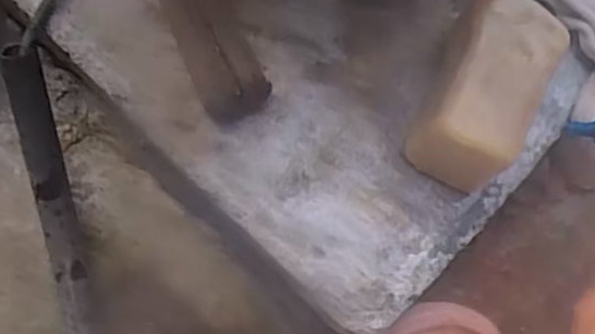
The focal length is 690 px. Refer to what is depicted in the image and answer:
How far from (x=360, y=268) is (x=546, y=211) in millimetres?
185

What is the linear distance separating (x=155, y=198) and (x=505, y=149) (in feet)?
0.91

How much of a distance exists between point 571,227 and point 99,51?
37.8 centimetres

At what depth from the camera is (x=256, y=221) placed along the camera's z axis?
0.45 meters

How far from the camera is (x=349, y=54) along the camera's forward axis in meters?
0.47

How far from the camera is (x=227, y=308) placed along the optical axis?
0.53 metres

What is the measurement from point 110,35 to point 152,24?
0.03 metres

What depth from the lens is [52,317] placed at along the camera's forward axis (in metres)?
0.56

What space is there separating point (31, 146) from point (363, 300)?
25.6 centimetres

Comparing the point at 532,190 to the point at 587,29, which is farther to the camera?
the point at 532,190

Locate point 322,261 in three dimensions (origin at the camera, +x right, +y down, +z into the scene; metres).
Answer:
(0.016, 0.061, 0.443)

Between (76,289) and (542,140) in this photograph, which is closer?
(542,140)

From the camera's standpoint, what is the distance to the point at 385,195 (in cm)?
45.0

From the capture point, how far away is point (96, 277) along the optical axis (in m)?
0.54

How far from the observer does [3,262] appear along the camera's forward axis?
22.01 inches

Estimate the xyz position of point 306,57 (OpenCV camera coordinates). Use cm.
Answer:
(0.6, -7.4, 46.9)

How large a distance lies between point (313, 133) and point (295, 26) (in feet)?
0.25

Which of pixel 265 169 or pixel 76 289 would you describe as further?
pixel 76 289

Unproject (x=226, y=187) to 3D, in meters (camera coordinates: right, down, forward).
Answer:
(-0.047, 0.014, 0.451)

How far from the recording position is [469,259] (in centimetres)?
52.9

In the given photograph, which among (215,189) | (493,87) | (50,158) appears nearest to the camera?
(493,87)

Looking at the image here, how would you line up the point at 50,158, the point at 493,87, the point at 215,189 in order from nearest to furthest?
the point at 493,87 → the point at 215,189 → the point at 50,158

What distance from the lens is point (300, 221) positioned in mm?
446
